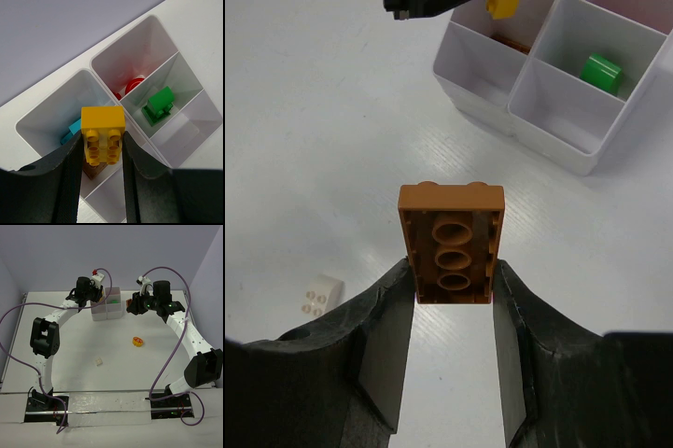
Of the spot at pixel (453, 349) and the brown brick seen at (451, 233), the more remote from the camera is the spot at pixel (453, 349).
The distance between the lens and the spot at pixel (572, 316) is thirty-six centimetres.
The 3D distance between the brown brick seen at (451, 233) and the spot at pixel (444, 41) comes to thirty centimetres.
In this image, the depth of the spot at pixel (444, 41) is roughly thirty-six centimetres.
Between the spot at pixel (629, 30) and the spot at pixel (518, 271), the one more in the foreground is the spot at pixel (629, 30).
In terms of distance to the camera, between the spot at pixel (508, 82) and the spot at pixel (430, 45) the larger belongs to the spot at pixel (430, 45).
